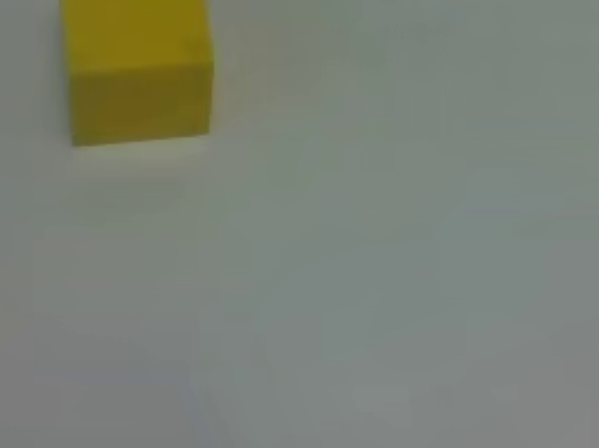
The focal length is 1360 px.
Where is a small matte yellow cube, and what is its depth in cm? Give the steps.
Pixel: (133, 10)
Opposite edges: (66, 53), (210, 40)
Span in pixels = √((210 − 66)² + (53 − 40)²) = 145 px
Actual span ≈ 3.8 cm
Distance from the camera = focal length × actual span ÷ span in pixels = 1360 × 3.8 ÷ 145 = 35.6 cm
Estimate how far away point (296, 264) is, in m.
0.38
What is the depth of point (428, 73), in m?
0.42
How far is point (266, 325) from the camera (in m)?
0.36
